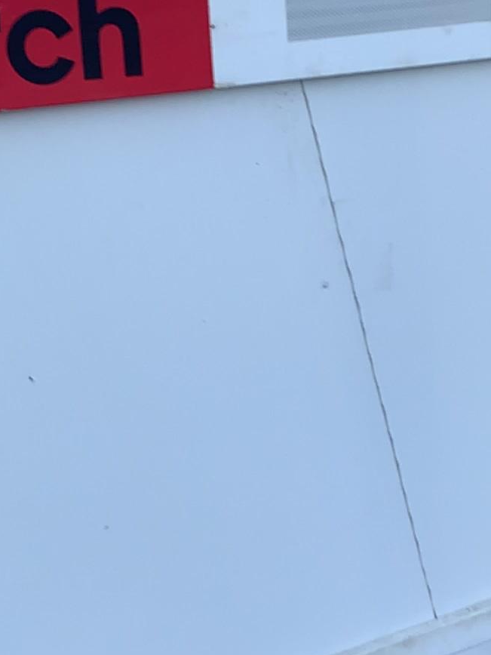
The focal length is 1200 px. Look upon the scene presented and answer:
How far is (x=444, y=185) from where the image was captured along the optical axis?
1.53 metres

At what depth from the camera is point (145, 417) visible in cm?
145

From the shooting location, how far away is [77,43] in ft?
4.12

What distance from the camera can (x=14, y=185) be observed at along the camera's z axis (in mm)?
1294

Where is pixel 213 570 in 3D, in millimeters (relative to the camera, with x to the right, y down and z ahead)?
(-39, 305, 1554)

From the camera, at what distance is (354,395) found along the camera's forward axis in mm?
1575

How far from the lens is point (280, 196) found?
1.43m

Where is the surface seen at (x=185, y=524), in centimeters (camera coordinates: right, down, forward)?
(-7, 24, 152)

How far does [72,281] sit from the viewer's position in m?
1.36

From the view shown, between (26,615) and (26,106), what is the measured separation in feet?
1.96

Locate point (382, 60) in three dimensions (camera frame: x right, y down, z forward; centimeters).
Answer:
(16, -32, 142)

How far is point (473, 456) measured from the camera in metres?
1.69

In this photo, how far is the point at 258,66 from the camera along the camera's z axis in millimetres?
1357
